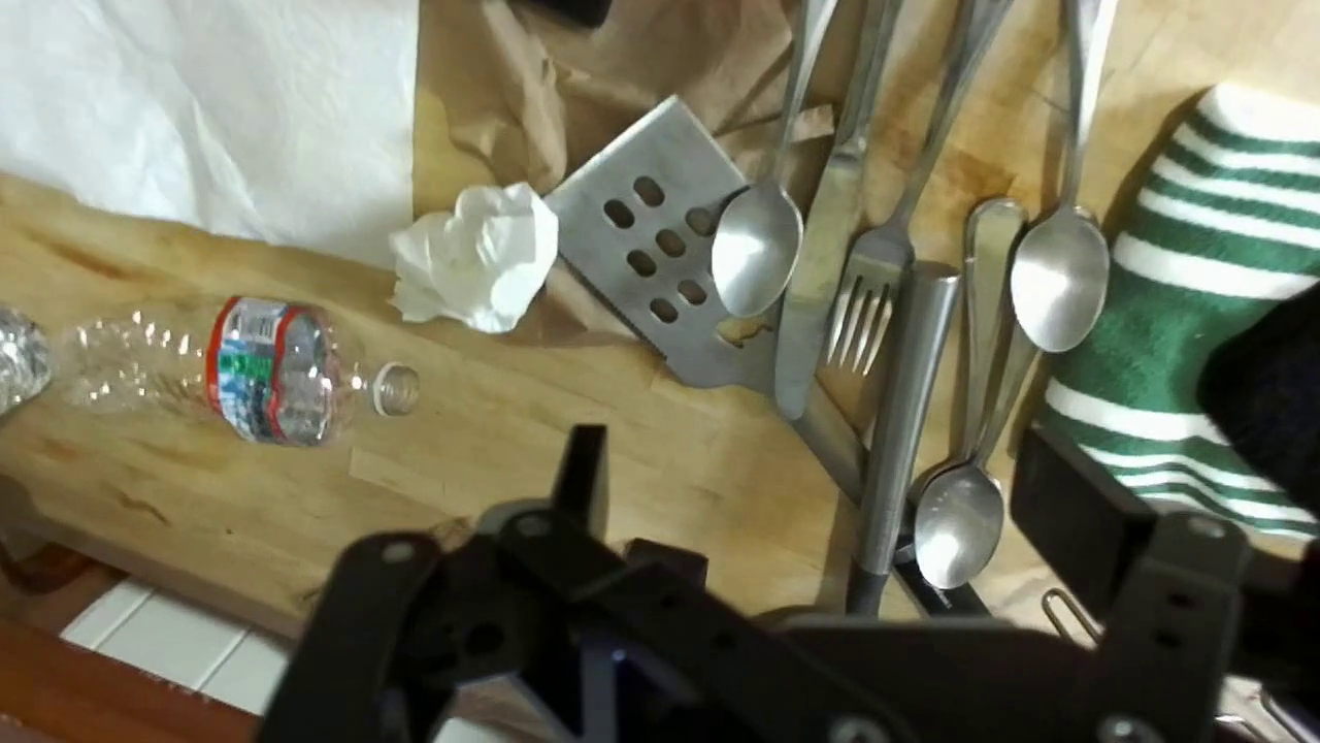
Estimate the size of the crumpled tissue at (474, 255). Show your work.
Actual span ≈ 6.6 cm
Opposite edges: (474, 186), (474, 329)
Span in the image = 329 − 186 = 143 px
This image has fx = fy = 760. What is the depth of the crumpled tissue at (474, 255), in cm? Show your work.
Depth = focal length × actual span / span in the image = 760 × 6.6 / 143 = 35.1 cm
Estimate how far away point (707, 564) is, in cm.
43.6
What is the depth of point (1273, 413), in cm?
30.0
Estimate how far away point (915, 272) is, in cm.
32.2
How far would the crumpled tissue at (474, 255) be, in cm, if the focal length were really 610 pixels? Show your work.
Depth = focal length × actual span / span in the image = 610 × 6.6 / 143 = 28.2 cm
